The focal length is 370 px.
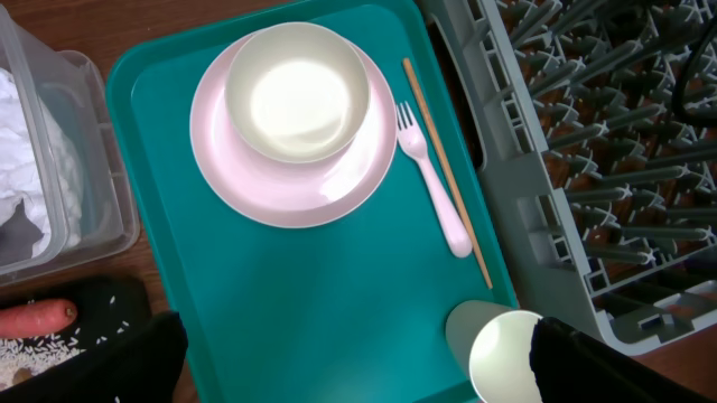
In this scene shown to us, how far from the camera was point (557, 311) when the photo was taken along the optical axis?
0.31 meters

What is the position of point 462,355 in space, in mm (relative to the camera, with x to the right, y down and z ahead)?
(83, 124, 293)

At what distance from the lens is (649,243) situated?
14.12 inches

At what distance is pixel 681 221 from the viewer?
35.8cm

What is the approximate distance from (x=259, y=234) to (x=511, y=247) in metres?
0.24

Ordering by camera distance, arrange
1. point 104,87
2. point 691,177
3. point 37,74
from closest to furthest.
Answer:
point 37,74 → point 104,87 → point 691,177

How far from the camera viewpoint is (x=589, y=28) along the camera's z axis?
0.36m

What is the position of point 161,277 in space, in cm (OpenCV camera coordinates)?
(-17.5, 6.6, 32.1)

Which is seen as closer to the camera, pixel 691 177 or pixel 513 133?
pixel 513 133

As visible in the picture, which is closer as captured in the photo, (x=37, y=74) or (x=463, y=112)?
(x=37, y=74)

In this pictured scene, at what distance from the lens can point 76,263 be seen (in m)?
0.33

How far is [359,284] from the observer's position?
1.139ft

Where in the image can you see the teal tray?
(314, 292)

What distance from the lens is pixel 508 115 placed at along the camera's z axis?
0.950ft

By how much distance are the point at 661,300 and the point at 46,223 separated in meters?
0.53

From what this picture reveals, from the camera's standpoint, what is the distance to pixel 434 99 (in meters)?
0.35

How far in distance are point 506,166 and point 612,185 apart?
127mm

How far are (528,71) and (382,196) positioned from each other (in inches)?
7.46
